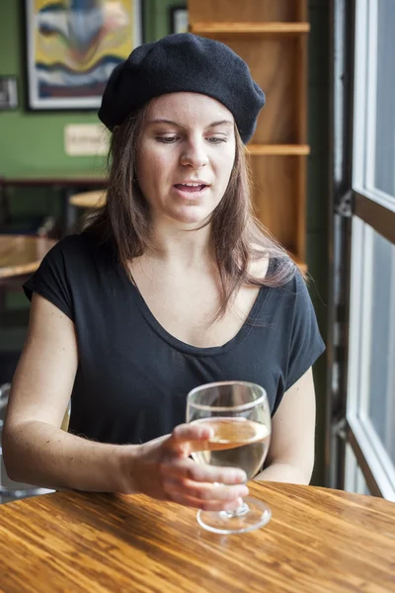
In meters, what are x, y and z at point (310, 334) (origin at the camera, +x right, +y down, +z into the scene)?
(0.22, 0.07, 1.68)

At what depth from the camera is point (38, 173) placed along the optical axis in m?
7.49

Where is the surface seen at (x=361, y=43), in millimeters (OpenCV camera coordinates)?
(501, -769, 2607)

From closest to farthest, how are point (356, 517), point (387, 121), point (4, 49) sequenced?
point (356, 517) < point (387, 121) < point (4, 49)

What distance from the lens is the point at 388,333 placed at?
2510mm

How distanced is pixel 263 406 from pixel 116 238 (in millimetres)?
750

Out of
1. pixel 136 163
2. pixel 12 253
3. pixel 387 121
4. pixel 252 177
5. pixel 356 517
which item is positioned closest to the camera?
pixel 356 517

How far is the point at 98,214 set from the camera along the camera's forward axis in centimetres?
174

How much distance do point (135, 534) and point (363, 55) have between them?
6.39 ft

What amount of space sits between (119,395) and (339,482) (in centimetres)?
164

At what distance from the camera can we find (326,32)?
2.85 m

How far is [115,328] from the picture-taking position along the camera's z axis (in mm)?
1586

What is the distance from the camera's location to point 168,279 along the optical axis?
5.40ft

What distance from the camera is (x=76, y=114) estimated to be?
755 centimetres

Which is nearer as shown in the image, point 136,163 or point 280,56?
point 136,163

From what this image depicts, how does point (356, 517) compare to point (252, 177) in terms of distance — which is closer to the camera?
point (356, 517)

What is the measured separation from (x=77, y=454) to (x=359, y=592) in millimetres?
484

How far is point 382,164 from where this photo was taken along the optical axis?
8.40ft

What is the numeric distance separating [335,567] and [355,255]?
6.13ft

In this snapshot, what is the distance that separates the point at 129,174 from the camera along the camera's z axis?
159 cm

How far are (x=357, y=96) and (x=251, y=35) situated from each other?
0.41 meters

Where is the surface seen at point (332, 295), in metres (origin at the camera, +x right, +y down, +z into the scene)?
(0.45, 0.00, 2.85)

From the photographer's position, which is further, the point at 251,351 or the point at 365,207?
the point at 365,207
